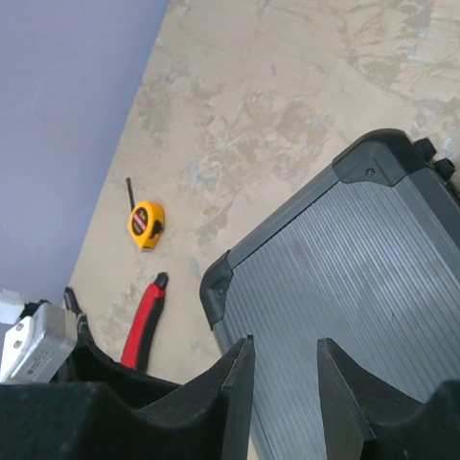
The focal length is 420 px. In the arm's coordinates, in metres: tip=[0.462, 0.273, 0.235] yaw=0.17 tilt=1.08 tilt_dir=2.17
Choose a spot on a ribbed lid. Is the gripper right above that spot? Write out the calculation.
Ribbed lid: pixel (377, 278)
Where the gripper would land: (414, 330)
Offset right in the image: about -0.023 m
Offset up in the image: about 0.031 m
Image right, in the arm's axes = (cos(yaw), sin(yaw)) = (cos(0.17), sin(0.17)) = (0.986, 0.169)
Image up, in the arm's axes = (-sin(yaw), cos(yaw)) = (-0.169, 0.986)
Move = offset right * image right + offset up * image up = -0.023 * (0.986, 0.169) + 0.031 * (-0.169, 0.986) = (-0.028, 0.027) m
Goal = tip + move = (0.462, 0.273) + (-0.028, 0.027) = (0.434, 0.300) m
Distance to move = sqrt((-0.028)^2 + 0.027^2) = 0.039 m
Lined up (within 0.02 m)? 0.039 >= 0.02, so no
